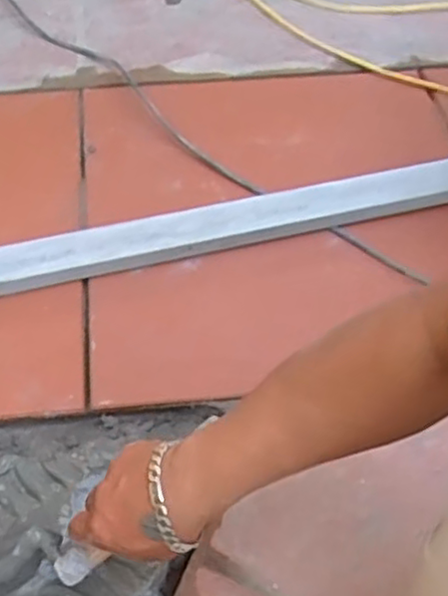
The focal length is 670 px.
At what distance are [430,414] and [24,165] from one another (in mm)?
609

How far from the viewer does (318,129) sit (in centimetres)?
98.9

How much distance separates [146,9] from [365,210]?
1.735 ft

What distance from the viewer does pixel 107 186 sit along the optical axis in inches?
33.82

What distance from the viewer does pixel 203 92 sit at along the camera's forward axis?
968 mm

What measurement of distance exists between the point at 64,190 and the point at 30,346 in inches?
9.68

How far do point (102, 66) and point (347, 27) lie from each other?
1.399 feet

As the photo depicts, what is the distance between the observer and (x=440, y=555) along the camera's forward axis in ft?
1.116

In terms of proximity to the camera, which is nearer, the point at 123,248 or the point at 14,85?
the point at 123,248

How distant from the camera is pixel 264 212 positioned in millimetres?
787

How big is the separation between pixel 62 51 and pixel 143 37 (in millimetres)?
127

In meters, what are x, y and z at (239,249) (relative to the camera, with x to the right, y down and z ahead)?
(0.017, -0.058, 0.787)

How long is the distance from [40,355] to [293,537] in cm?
31.0

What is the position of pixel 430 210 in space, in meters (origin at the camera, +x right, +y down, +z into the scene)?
(0.258, -0.112, 0.855)

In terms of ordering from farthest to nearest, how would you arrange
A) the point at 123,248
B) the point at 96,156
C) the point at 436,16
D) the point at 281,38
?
the point at 436,16, the point at 281,38, the point at 96,156, the point at 123,248

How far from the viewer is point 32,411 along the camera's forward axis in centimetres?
67.4

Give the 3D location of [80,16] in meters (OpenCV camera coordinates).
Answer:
(-0.232, -0.454, 1.033)

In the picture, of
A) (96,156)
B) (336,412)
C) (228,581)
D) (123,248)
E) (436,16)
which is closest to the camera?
(336,412)

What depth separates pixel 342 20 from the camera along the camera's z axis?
3.612 feet

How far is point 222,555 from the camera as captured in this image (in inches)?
24.06

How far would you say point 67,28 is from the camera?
101.1 cm

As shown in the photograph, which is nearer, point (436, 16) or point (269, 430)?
point (269, 430)

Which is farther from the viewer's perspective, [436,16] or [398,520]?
[436,16]
